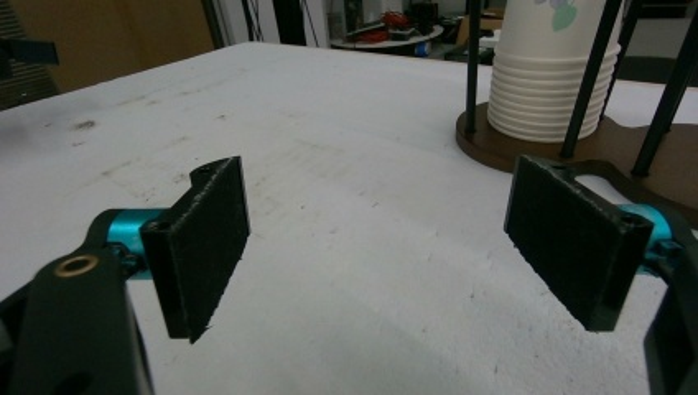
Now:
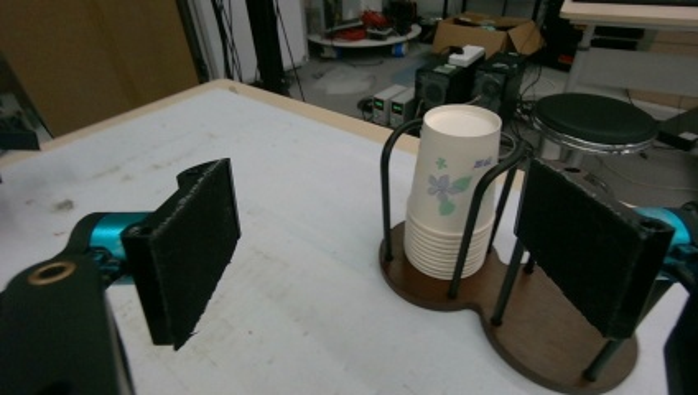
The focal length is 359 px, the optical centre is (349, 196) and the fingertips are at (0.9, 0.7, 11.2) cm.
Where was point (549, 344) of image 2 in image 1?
out of view
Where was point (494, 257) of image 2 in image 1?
[610, 124]
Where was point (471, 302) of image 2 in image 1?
[593, 159]
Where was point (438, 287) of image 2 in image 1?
[545, 149]
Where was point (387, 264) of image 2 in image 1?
[470, 135]
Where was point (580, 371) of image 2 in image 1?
out of view
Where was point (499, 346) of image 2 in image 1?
[652, 197]
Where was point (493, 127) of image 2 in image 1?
out of view
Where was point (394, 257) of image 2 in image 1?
[477, 130]
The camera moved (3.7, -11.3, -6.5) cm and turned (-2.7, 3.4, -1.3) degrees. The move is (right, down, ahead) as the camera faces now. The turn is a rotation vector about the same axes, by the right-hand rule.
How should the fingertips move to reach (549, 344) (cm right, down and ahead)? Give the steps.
Same point in image 1: out of view, so can't triangulate
Depth ≈ 25.2 cm
Right of the camera ≈ 14.2 cm
Down from the camera ≈ 10.5 cm
Offset = (right, down, depth) − fingertips = (14.2, 10.5, 25.2) − (0.9, 0.7, 11.2) = (13.3, 9.8, 14.0) cm
Would closing now pinch that exact spot? no
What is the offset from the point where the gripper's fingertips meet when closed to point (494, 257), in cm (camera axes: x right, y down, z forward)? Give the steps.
Same point in image 1: (610, 124)
Lens distortion: small
Corrected for the turn = (610, 124) rotated by (2.7, -3.4, 1.3) degrees = (583, 115)
Disparity in y = 115 − 257 = -142 px
Pixels from centre = 115 − 196 = -81 px
Depth = (focal length × move down − pixels from centre × move ahead) ÷ disparity = (359 × (-11.3) − (-81) × (-6.5)) ÷ (-142) = (-4056.7 − 526.5) ÷ (-142) = -4583.2 ÷ (-142) = 32.3 cm
Right of the camera ≈ 13.2 cm
Down from the camera ≈ 5.5 cm
Offset = (right, down, depth) − fingertips = (13.2, 5.5, 32.3) − (0.9, 0.7, 11.2) = (12.3, 4.8, 21.1) cm
Would closing now pinch that exact spot? no
